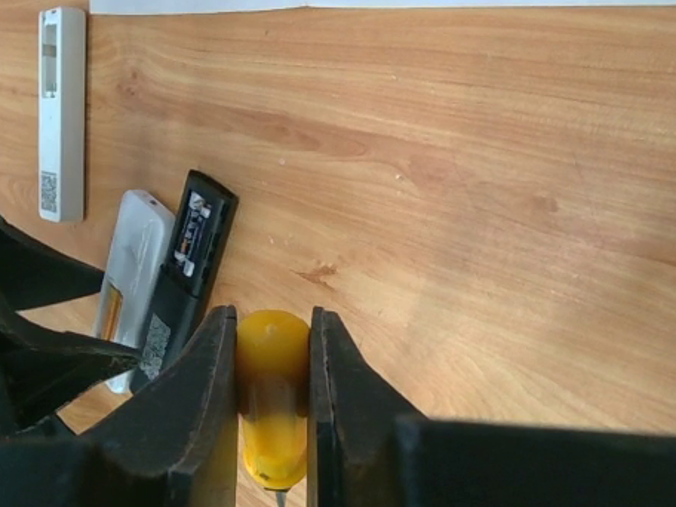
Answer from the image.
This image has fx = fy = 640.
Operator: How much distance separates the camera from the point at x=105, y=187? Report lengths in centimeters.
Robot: 42.4
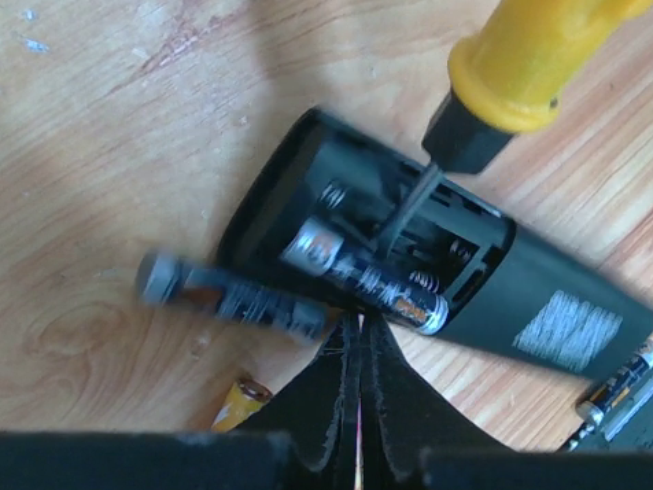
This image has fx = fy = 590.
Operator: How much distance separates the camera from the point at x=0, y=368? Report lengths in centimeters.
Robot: 11.4
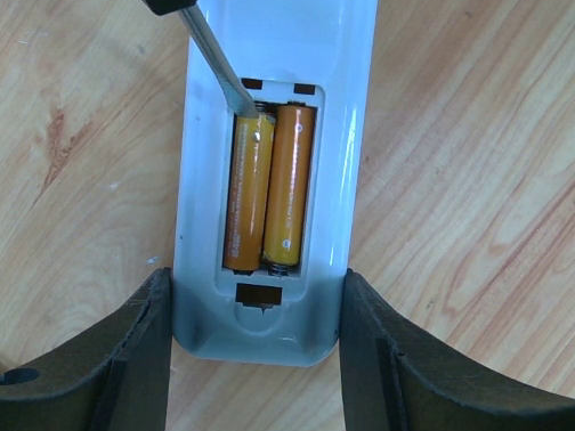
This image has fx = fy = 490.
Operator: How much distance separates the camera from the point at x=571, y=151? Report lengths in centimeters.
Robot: 15.6
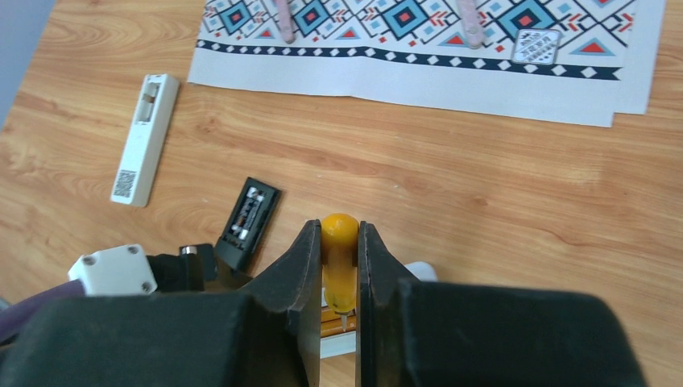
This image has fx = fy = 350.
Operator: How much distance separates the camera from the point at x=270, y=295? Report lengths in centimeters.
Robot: 7.6
